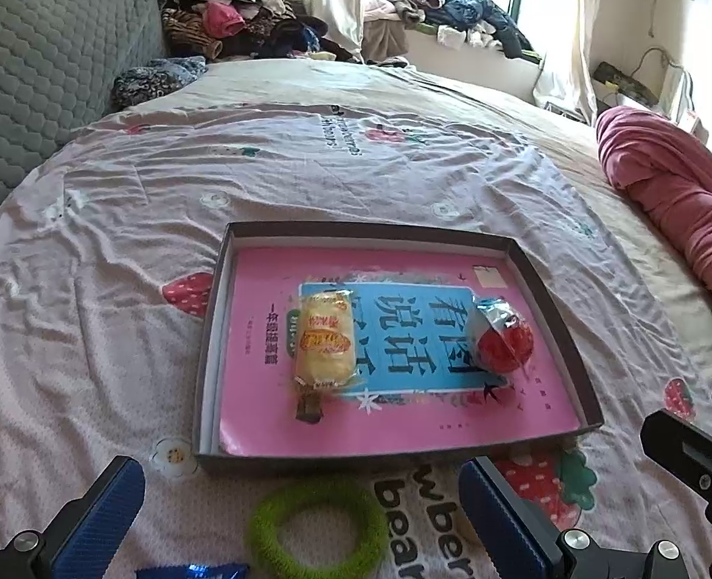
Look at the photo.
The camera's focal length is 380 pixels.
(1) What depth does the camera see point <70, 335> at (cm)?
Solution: Roughly 25.6 centimetres
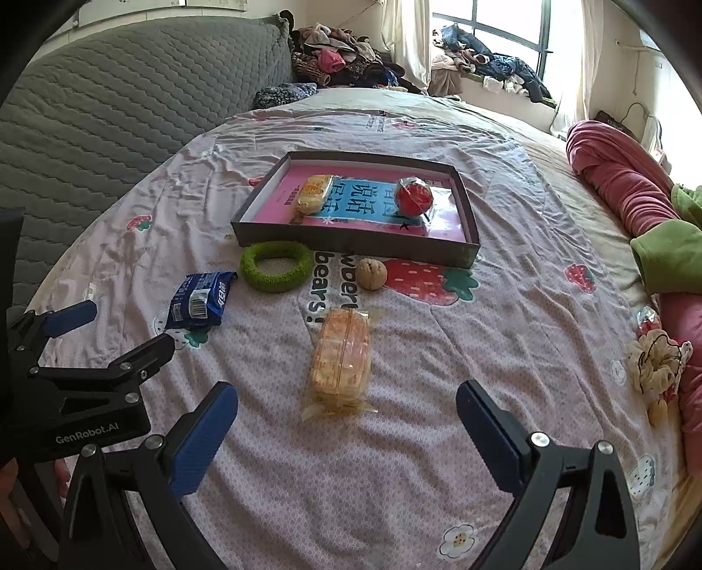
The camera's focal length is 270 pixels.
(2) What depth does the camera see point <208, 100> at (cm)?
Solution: Roughly 67.3 centimetres
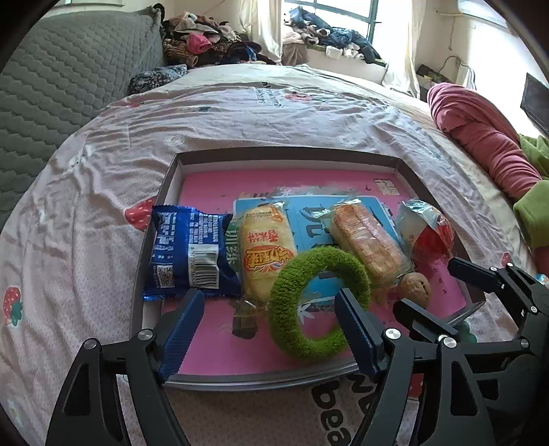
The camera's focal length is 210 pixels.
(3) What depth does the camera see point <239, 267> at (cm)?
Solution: Roughly 14.9 centimetres
